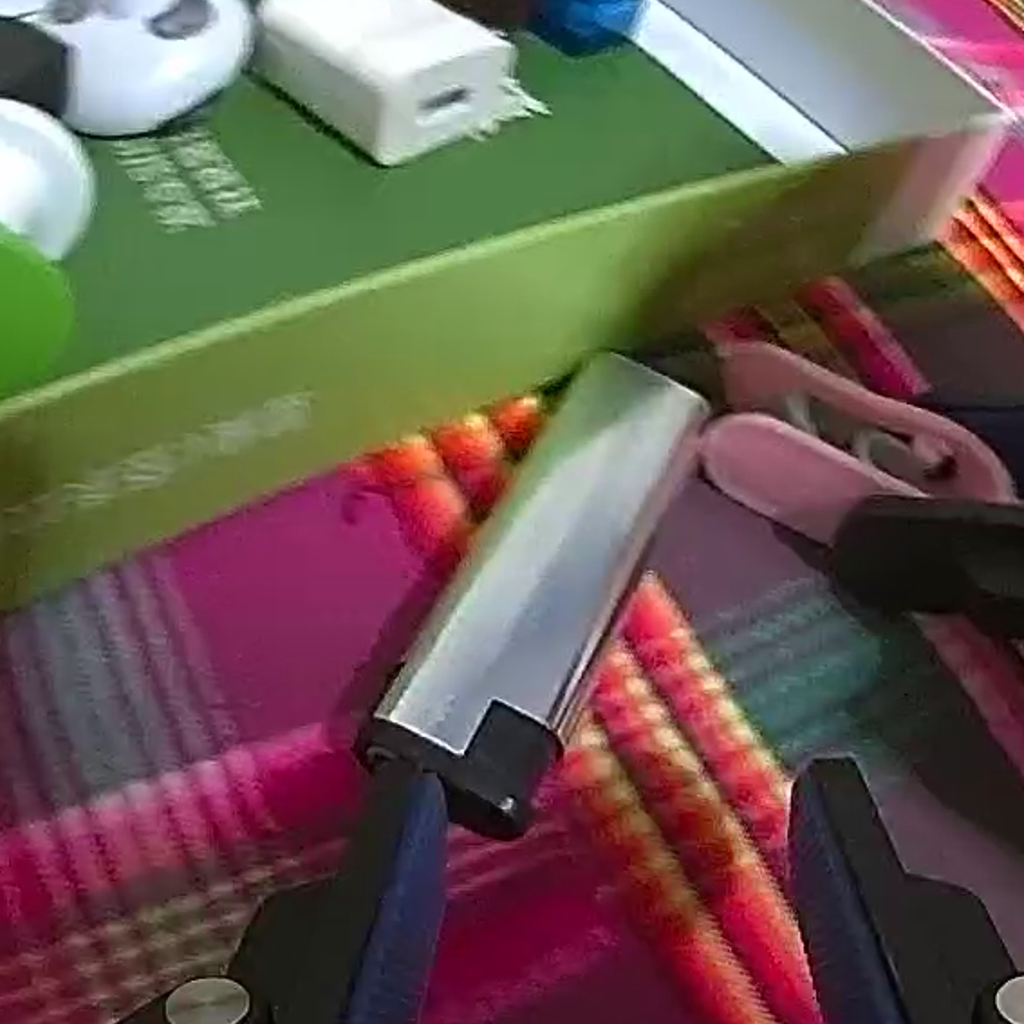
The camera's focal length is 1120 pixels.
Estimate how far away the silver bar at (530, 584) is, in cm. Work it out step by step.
Real size: about 2.0 cm
Endpoints: (465, 553), (611, 624)
Size in the image = sqrt((611 - 465)^2 + (624 - 553)^2) = 162 px
Depth = focal length * real size / size in the image = 1120 * 2.0 / 162 = 13.8 cm
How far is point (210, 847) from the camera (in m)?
0.117
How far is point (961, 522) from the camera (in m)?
0.147
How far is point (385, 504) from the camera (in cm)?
15.3
